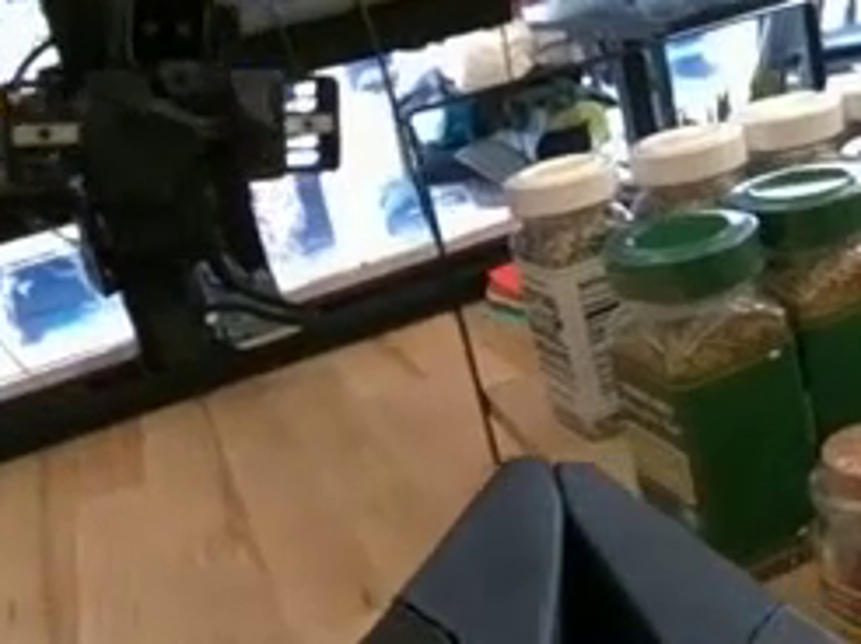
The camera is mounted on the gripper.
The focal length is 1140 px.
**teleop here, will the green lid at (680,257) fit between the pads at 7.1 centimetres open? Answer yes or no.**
Yes.

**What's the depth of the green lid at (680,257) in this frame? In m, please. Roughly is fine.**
About 0.31 metres.

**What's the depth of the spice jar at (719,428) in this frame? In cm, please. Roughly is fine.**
About 32 centimetres.

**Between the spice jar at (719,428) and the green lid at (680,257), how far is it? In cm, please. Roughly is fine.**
About 5 centimetres.

